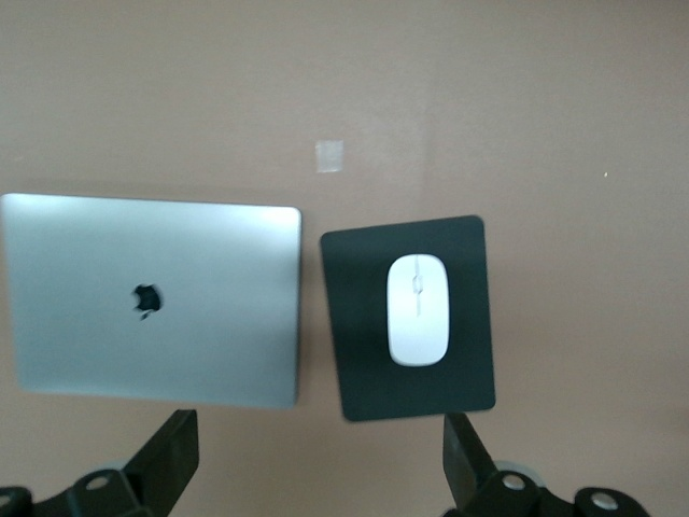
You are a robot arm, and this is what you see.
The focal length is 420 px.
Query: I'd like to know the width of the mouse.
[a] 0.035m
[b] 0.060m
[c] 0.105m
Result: b
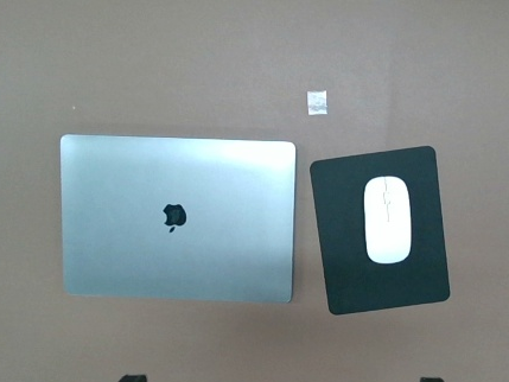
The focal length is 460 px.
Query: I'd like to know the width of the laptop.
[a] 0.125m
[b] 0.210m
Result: b
